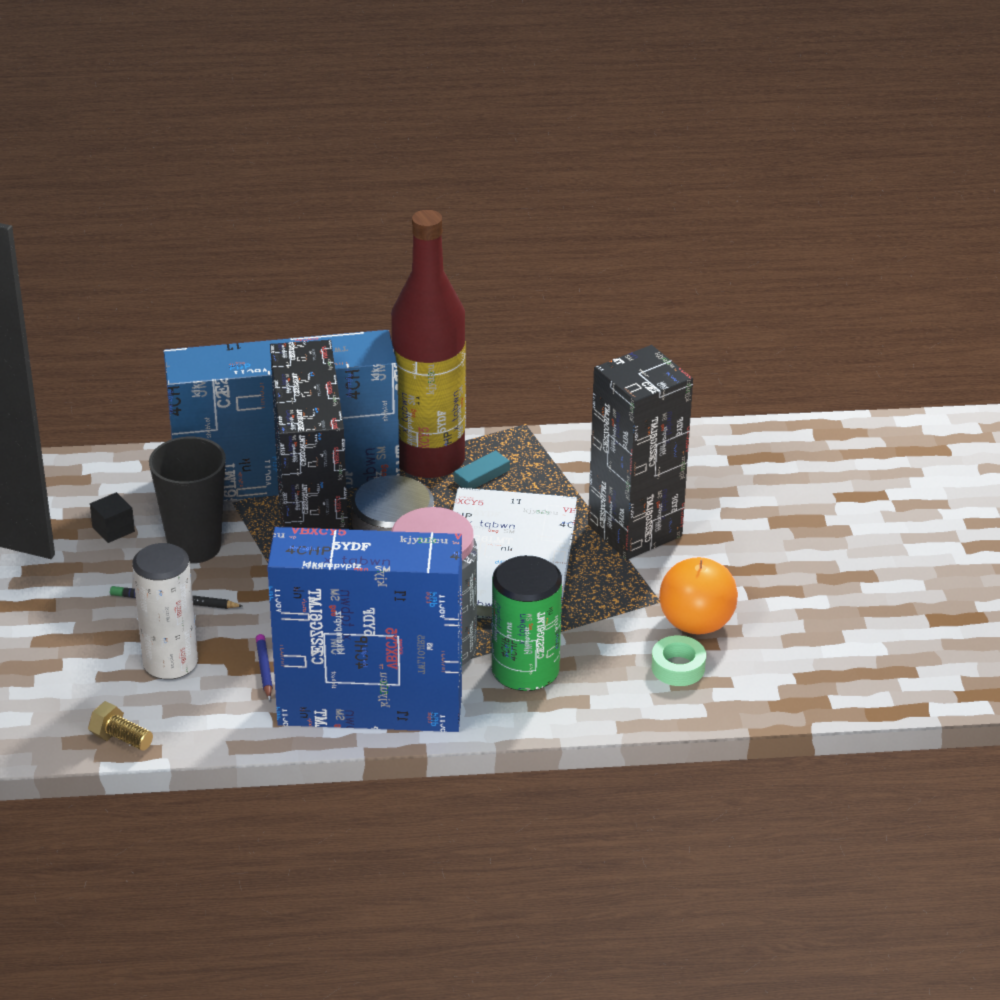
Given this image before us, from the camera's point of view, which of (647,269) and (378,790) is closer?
(378,790)

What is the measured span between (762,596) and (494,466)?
33.1 centimetres

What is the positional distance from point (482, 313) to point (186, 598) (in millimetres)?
1796

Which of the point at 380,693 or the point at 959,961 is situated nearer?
the point at 380,693

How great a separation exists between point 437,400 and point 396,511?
0.128 m

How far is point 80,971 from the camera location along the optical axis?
3052mm

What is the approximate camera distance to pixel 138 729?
7.779 ft

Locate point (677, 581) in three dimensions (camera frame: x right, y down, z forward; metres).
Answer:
(0.173, 0.079, 2.483)

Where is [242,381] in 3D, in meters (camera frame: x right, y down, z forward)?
(-0.261, -0.120, 2.584)

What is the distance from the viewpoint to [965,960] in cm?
307.8

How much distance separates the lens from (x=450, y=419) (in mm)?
2670

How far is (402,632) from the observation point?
2331 mm

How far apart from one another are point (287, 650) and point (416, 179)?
2.222 metres

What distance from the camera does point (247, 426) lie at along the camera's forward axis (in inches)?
103.15

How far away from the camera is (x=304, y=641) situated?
2343 mm

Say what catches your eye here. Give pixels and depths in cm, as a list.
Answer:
- bottle (429,359): 261.2 cm

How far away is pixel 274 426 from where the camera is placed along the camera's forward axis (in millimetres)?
2626

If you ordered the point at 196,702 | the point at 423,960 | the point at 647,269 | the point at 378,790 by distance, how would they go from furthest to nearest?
the point at 647,269 → the point at 378,790 → the point at 423,960 → the point at 196,702
